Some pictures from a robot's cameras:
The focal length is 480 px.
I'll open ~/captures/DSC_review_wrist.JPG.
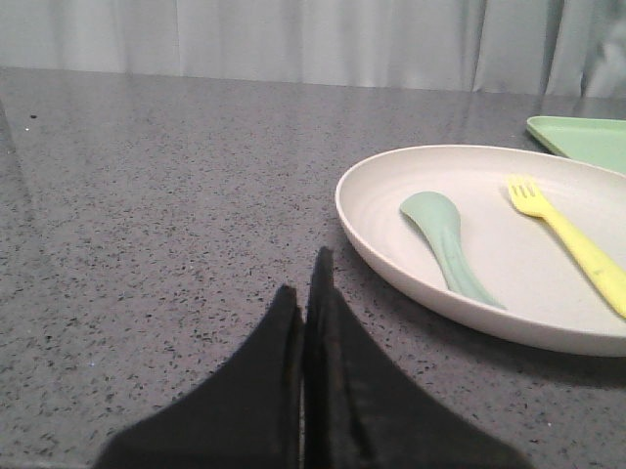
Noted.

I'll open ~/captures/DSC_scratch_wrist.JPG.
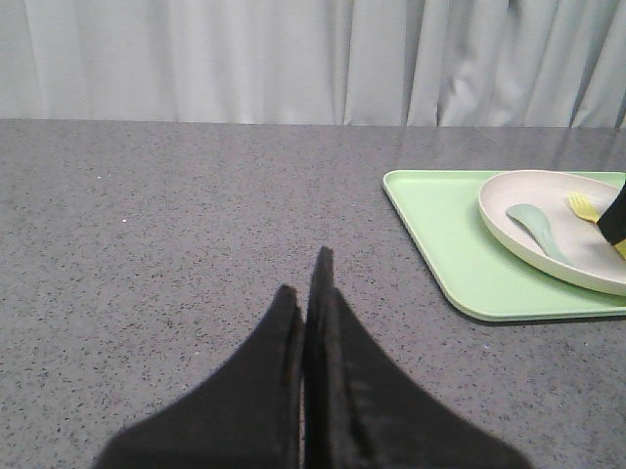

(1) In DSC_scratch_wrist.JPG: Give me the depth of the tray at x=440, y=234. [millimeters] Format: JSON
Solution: {"estimate_mm": 513}
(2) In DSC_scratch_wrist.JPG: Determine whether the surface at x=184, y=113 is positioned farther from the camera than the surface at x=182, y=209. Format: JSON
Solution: {"estimate": true}
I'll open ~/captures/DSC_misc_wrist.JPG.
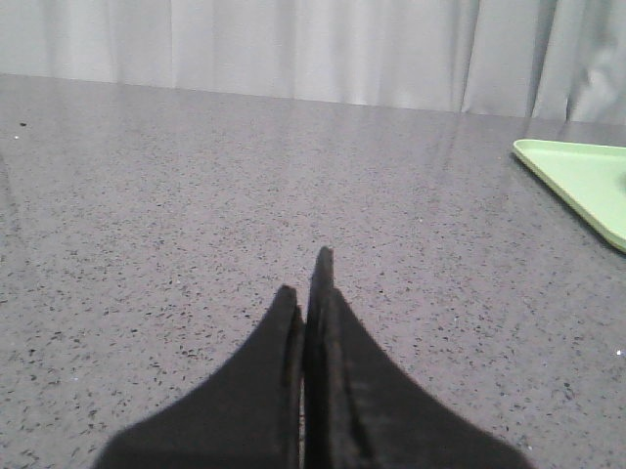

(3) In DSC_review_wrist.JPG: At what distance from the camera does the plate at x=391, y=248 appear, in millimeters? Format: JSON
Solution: {"estimate_mm": 294}
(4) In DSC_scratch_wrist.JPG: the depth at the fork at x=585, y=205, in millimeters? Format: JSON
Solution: {"estimate_mm": 584}
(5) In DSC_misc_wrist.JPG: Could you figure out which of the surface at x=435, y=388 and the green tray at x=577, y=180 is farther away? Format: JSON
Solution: {"estimate": "green tray at x=577, y=180"}
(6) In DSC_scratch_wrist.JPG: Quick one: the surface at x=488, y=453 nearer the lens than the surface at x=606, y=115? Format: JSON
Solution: {"estimate": true}
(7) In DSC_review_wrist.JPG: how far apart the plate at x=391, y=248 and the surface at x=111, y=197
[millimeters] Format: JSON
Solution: {"estimate_mm": 202}
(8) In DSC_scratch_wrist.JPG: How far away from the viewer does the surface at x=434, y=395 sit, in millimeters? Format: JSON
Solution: {"estimate_mm": 337}
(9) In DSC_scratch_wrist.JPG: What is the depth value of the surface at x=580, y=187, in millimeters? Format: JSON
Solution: {"estimate_mm": 600}
